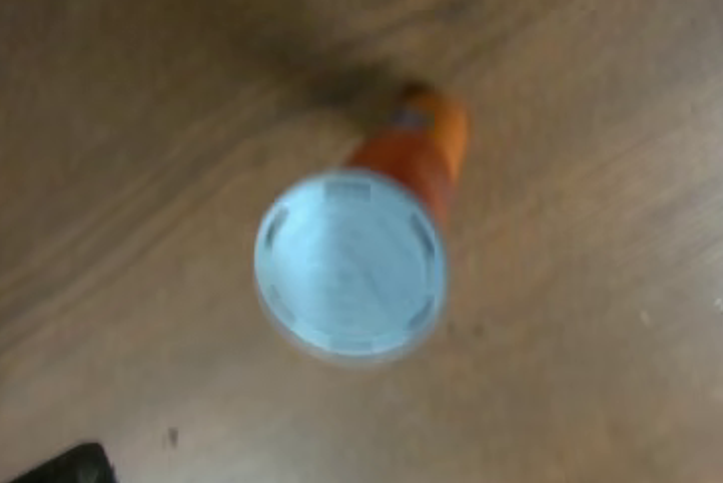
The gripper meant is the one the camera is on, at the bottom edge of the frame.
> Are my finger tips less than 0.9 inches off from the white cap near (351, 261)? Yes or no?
no
